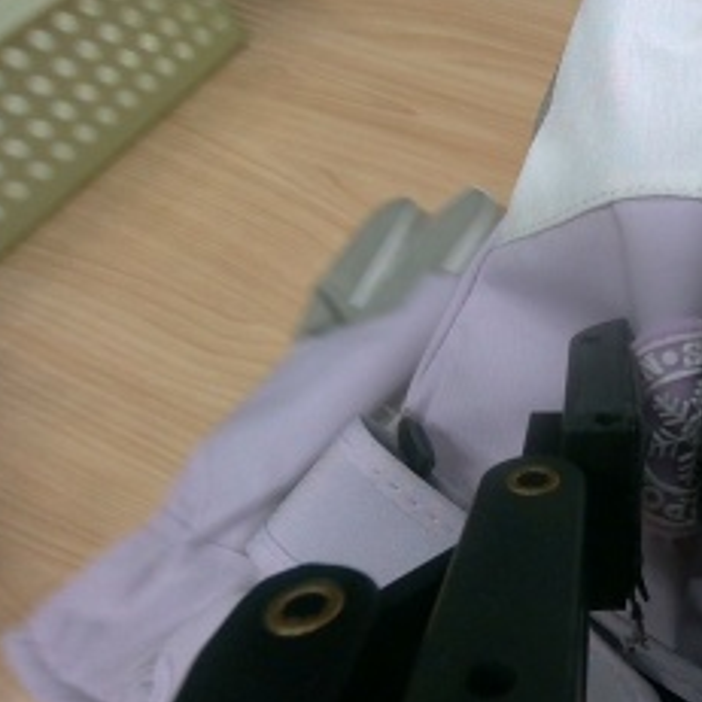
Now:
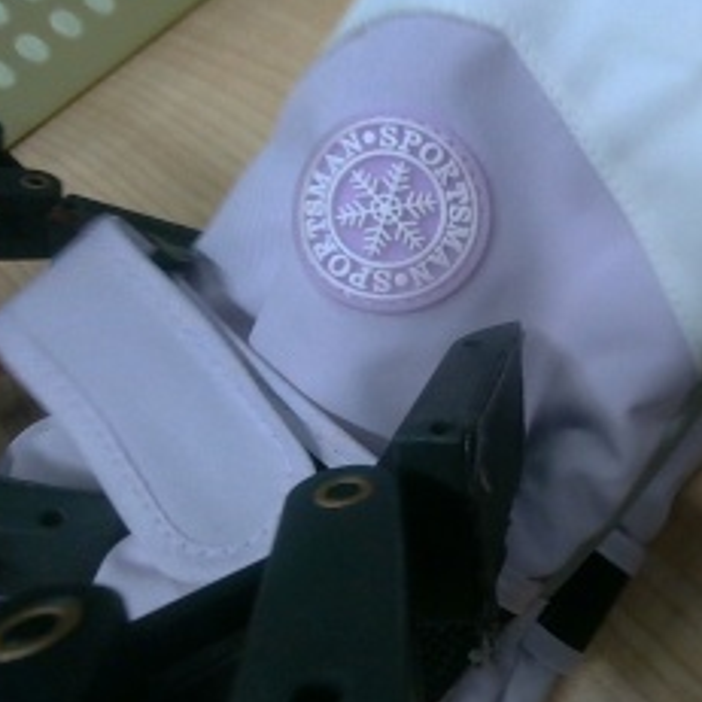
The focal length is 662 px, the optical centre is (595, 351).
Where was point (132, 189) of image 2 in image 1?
[26, 381]
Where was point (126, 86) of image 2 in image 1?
out of view
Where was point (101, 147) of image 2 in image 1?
out of view
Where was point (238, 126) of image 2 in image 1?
[111, 324]
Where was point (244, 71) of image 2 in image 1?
[106, 278]
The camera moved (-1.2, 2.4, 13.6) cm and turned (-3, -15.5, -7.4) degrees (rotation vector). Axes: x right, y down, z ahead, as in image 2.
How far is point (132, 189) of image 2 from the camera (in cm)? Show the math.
Match in image 1: (26, 381)
Lens distortion: small
Corrected for the turn = (26, 381) rotated by (3, 15.5, 7.4) degrees = (286, 293)
Disparity in x = 286 - 132 = 154 px
Pixels from centre = 286 - 595 = -309 px
Depth = (focal length * move right - pixels from centre * move ahead) / disparity = (662 * (-1.2) - (-309) * 13.6) / 154 = (-794.4 - (-4202.4)) / 154 = 3408 / 154 = 22.1 cm
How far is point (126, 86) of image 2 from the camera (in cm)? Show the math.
Match in image 1: out of view, so can't triangulate
Depth: about 25.7 cm
